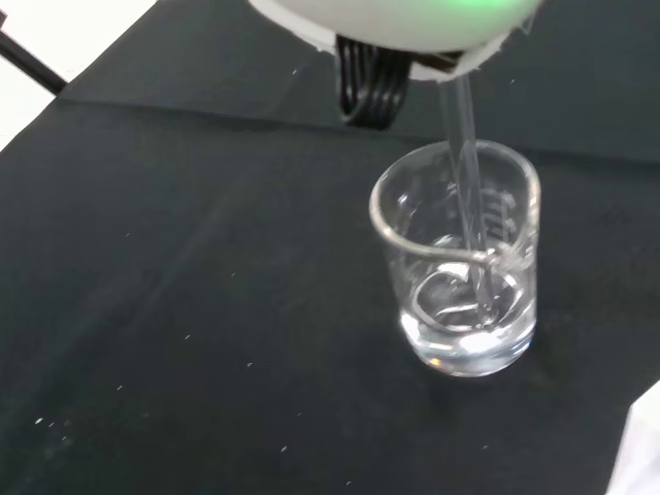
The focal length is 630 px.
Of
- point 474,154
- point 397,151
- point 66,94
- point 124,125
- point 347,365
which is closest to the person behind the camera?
point 474,154

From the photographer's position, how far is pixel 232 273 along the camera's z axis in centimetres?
39.1

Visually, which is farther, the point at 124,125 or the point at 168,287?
the point at 124,125

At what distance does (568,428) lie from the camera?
11.16 inches

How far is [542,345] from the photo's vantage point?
0.313m

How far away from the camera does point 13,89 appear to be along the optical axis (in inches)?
23.23

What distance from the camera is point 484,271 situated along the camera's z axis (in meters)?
0.252

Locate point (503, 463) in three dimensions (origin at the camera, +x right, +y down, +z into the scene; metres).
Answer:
(0.075, 0.095, 0.280)

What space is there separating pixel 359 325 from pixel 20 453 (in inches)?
7.61

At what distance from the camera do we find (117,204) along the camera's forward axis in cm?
46.1

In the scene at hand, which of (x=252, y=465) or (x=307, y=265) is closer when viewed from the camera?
(x=252, y=465)

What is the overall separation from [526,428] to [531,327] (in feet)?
0.161

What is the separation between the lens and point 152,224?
0.438 meters

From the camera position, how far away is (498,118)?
431 millimetres

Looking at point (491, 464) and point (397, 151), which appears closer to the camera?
point (491, 464)

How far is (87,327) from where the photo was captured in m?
0.388

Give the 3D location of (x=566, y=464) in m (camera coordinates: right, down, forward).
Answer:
(0.100, 0.093, 0.274)

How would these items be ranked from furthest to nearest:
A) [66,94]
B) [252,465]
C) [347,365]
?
[66,94], [347,365], [252,465]

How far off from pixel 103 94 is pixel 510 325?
1.430ft

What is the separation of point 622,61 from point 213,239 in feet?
1.006

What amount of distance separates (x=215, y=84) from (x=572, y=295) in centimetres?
35.0

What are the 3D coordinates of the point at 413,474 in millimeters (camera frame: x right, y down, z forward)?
(36, 102, 285)

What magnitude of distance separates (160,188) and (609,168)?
303mm
